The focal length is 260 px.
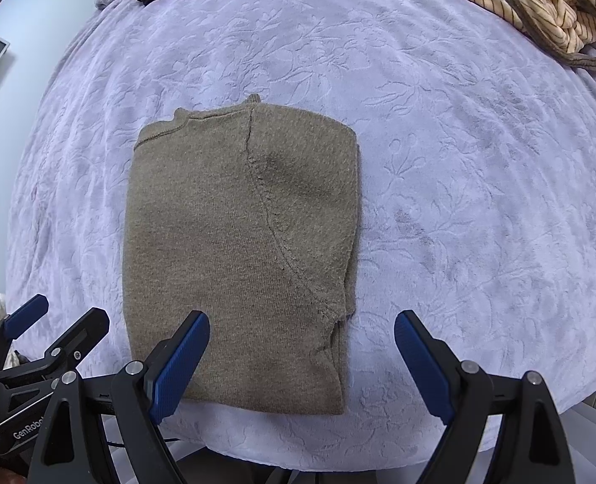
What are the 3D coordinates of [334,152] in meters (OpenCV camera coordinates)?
(0.033, -0.082, 0.224)

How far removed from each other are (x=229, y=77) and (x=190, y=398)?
0.360 metres

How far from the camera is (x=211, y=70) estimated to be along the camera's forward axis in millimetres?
261

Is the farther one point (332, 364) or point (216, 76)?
point (216, 76)

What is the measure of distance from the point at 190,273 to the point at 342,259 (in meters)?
0.140

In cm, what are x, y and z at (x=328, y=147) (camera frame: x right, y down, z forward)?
(2.8, -8.7, 22.6)

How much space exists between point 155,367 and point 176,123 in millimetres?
270

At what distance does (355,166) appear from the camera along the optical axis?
220mm

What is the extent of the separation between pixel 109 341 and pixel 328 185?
0.321m

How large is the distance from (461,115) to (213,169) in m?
0.265

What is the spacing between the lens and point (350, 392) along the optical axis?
0.192 meters

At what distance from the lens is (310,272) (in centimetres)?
21.5

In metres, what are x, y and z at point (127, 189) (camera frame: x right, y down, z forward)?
(-0.191, -0.058, 0.239)

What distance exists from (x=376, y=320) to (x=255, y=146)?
19.3cm

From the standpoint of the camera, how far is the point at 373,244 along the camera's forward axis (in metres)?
0.211

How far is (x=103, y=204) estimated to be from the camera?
0.268 m

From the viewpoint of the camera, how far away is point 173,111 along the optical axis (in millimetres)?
262

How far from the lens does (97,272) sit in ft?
0.857

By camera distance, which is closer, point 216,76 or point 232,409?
point 232,409

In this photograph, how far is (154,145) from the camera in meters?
0.252
